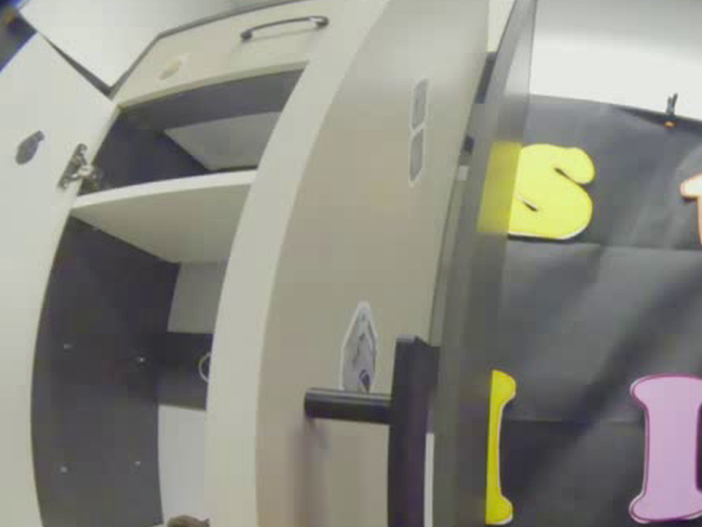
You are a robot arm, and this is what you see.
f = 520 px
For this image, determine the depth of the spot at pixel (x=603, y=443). Looking through the camera, the spot at pixel (x=603, y=443) is about 71.5 cm away.
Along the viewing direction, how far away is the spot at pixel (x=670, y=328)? From the look of it, the spot at pixel (x=670, y=328) is 75.3 cm from the camera.
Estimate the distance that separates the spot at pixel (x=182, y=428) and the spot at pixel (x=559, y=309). distance from the spot at pixel (x=182, y=428) to the spot at pixel (x=559, y=309) is roughly 67.1 cm
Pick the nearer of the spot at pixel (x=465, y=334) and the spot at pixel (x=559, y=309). Weighing the spot at pixel (x=465, y=334) against the spot at pixel (x=559, y=309) for camera distance, the nearer is the spot at pixel (x=465, y=334).
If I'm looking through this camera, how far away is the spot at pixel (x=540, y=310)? The range from the camera to the spot at pixel (x=540, y=310) is 84.6 cm.
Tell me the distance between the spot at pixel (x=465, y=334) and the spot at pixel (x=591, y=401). Going straight from the spot at pixel (x=465, y=334) to the spot at pixel (x=591, y=401) covers 53.6 cm.
